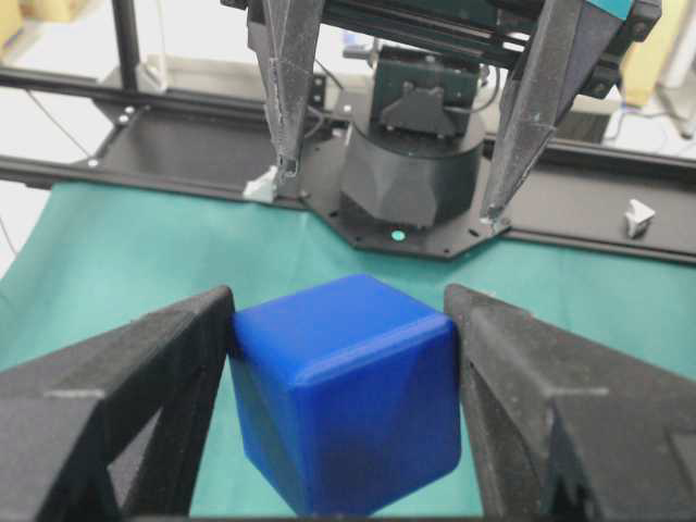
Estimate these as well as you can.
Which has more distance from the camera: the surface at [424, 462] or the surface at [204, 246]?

the surface at [204, 246]

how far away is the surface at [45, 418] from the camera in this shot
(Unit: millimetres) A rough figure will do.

82 millimetres

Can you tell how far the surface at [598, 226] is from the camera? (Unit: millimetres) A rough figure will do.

651 millimetres

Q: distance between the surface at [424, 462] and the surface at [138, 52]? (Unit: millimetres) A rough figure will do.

679 millimetres

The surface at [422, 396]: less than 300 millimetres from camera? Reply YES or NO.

YES

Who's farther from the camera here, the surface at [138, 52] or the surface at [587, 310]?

the surface at [138, 52]

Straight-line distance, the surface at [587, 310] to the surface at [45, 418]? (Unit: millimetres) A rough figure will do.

551 millimetres

